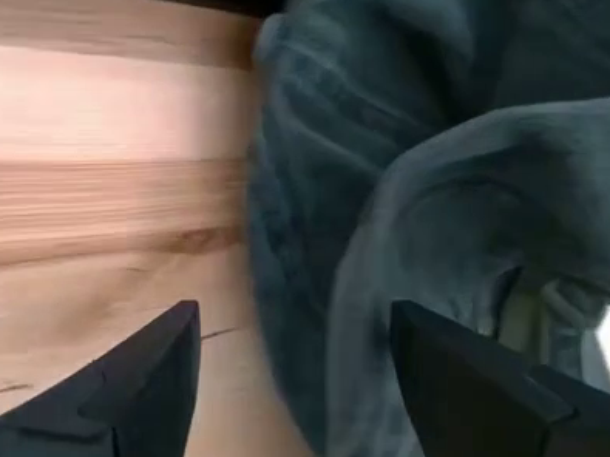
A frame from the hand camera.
Query: What distance is point <280, 338> from the camera at?
A) 29.1 cm
B) 14.4 cm
C) 20.5 cm
Result: B)
Query: which one is more distant point <147, 96> or point <193, 341>
A) point <193, 341>
B) point <147, 96>
Result: B)
Query: Looking at this photo, what's the depth of point <366, 366>?
A) 12.1 cm
B) 1.3 cm
C) 2.8 cm
D) 5.8 cm
Result: A)
